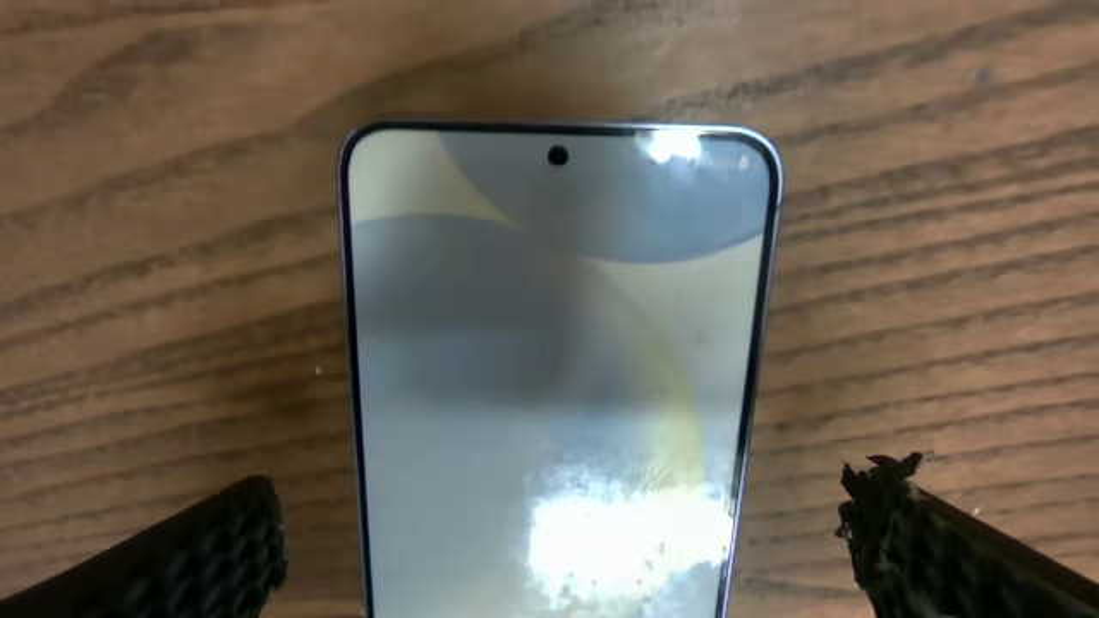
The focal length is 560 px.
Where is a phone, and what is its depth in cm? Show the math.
Position in the image: (558, 248)
Endpoints: (351, 369), (756, 369)
Span in pixels = 756 - 351 = 405 px
Real span ≈ 7.5 cm
Distance from the camera = focal length × real span / span in pixels = 560 × 7.5 / 405 = 10.4 cm
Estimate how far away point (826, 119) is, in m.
0.099
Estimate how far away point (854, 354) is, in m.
0.110
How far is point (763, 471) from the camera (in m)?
0.116
